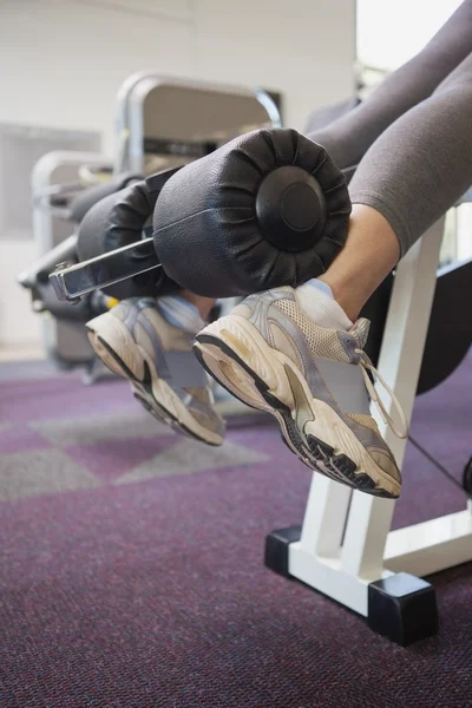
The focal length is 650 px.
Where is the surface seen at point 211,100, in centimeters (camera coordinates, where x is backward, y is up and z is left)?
(-229, 89, 9)

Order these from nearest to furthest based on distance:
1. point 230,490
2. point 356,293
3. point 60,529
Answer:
point 356,293 → point 60,529 → point 230,490

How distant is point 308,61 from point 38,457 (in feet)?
13.4

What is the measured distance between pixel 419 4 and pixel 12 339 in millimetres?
3606

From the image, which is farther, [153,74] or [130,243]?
[153,74]

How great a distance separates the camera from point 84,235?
824 mm

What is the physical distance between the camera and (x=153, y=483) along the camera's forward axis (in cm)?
139

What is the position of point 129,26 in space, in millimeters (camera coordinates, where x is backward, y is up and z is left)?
(-4375, 2209, 720)

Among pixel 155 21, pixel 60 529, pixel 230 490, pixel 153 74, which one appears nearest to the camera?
pixel 60 529

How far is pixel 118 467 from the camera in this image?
1526 mm

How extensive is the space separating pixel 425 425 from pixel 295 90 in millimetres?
3672

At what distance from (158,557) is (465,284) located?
0.60 m

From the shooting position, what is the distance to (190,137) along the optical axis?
219 cm

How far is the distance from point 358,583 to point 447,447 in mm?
937

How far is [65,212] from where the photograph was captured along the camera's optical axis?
210cm

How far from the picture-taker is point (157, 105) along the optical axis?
7.02ft

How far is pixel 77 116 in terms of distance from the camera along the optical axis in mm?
4324

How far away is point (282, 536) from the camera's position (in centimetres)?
95

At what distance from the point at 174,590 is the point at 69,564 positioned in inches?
7.3

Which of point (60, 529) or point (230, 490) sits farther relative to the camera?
point (230, 490)

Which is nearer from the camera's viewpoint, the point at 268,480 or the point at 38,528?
the point at 38,528

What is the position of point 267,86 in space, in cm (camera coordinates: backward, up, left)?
(-479, 197, -23)

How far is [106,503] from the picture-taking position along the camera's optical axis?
126 centimetres
